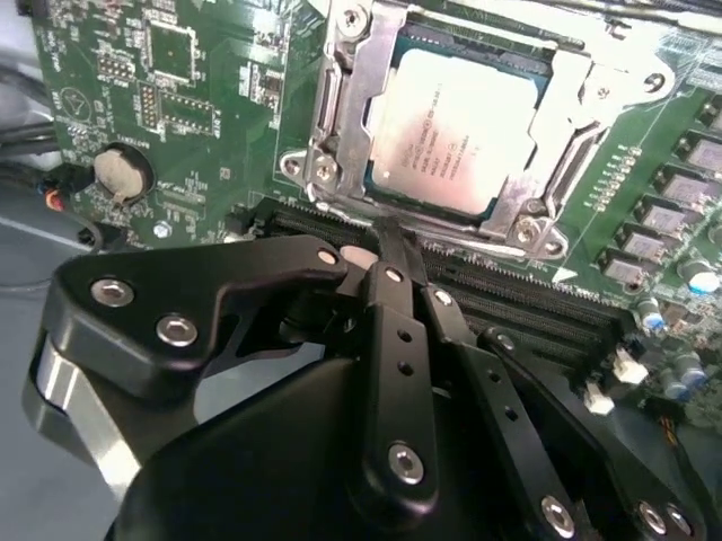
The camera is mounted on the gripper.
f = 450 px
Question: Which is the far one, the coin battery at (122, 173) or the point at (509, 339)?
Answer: Of the pair the coin battery at (122, 173) and the point at (509, 339), the one farther out is the coin battery at (122, 173).

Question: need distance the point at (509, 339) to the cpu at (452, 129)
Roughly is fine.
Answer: The estimated distance from the cpu at (452, 129) to the point at (509, 339) is 6 cm.

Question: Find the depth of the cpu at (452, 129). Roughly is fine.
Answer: In this image, the depth of the cpu at (452, 129) is roughly 13 cm.

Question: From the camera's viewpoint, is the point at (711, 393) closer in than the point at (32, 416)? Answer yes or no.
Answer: no

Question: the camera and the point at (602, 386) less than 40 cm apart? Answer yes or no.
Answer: yes

